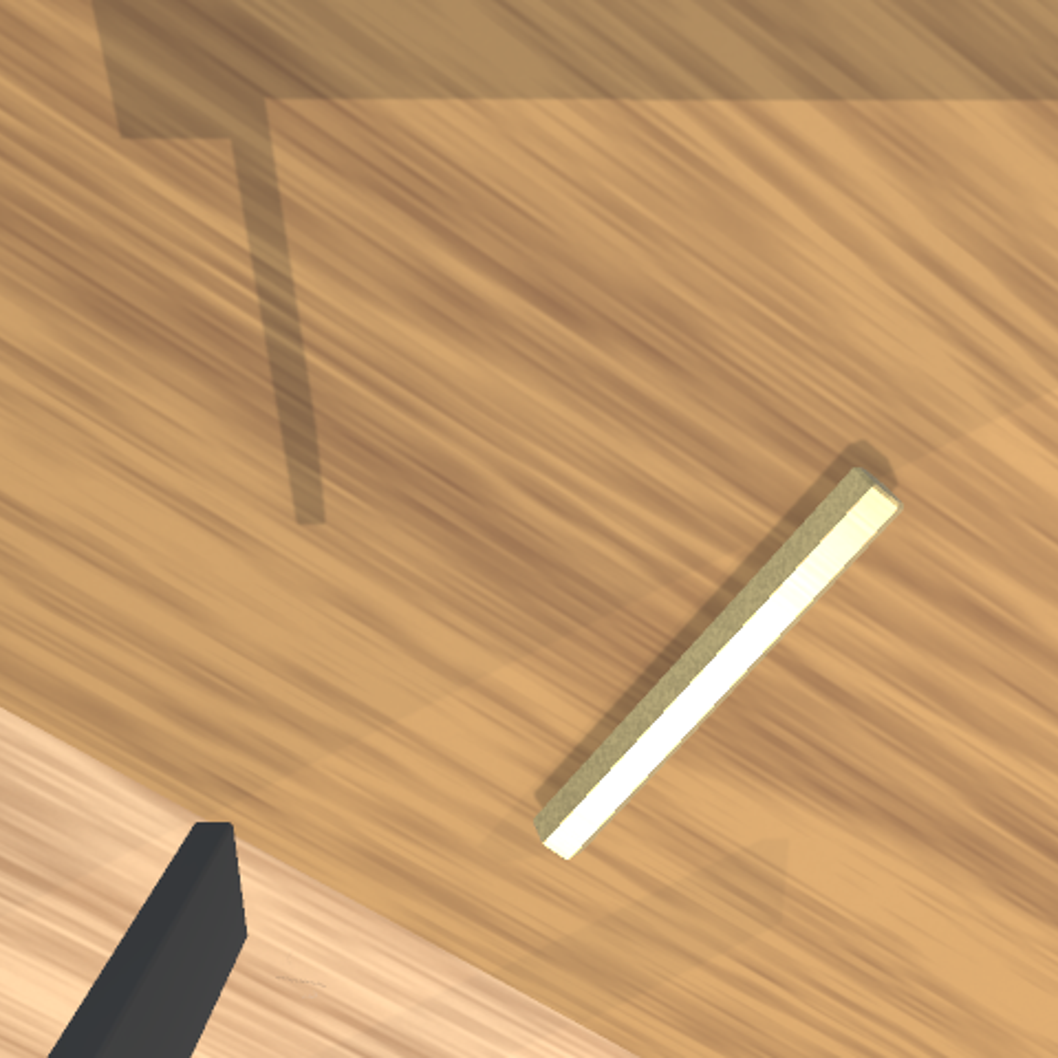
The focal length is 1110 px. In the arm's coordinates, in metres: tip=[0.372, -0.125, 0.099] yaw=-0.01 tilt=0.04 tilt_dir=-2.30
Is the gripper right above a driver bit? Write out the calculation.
Driver bit: at (719, 660)
Spot straight below the gripper: (779, 655)
Error right in the picture ≈ -0.008 m
Error up in the picture ≈ 0.003 m
Picture right, in the arm's axes = (cos(yaw), sin(yaw)) = (cos(-0.01), sin(-0.01)) = (1.000, -0.010)
Picture up, in the arm's axes = (-sin(yaw), cos(yaw)) = (0.010, 1.000)
Move = error right × picture right + error up × picture up = -0.008 × (1.000, -0.010) + 0.003 × (0.010, 1.000) = (-0.008, 0.003) m
Target = tip + move = (0.372, -0.125) + (-0.008, 0.003) = (0.364, -0.122) m
Distance to move = √((-0.008)² + 0.003²) = 0.009 m
Lined up (within 0.02 m)? 0.009 < 0.02, so yes
